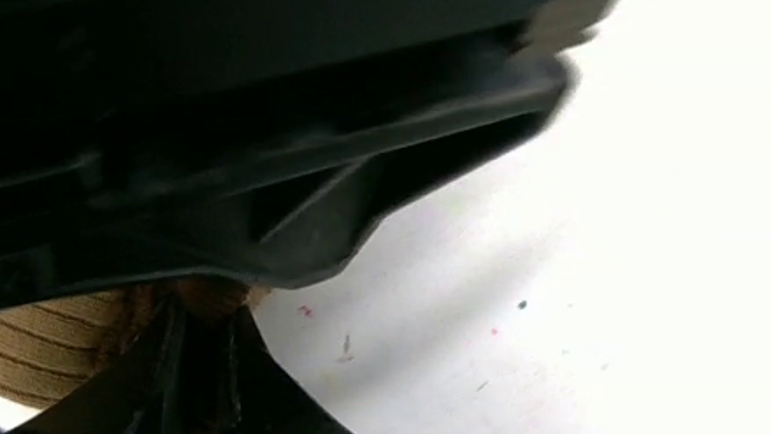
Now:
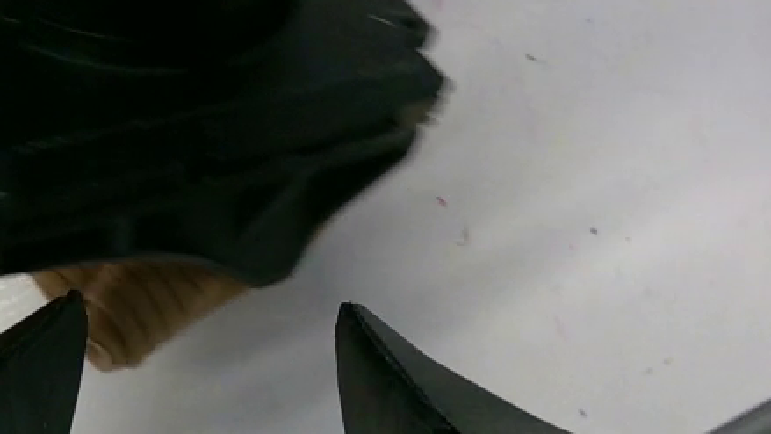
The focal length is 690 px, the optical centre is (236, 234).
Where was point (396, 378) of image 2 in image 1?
on the gripper
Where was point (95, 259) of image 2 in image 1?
moved
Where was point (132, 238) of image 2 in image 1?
moved
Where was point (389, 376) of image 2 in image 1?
on the gripper
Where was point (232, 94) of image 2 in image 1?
moved
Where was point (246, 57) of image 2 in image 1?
moved
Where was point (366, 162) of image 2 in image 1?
moved
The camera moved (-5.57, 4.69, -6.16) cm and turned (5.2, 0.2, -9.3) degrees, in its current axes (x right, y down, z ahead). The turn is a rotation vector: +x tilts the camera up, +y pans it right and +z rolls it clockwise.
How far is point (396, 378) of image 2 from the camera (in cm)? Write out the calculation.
In image 1: it moves with the camera, so can't triangulate
Depth by eye ≈ 9.9 cm
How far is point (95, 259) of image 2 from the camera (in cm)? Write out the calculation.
In image 1: it moved, so can't triangulate
Depth by eye ≈ 12.4 cm
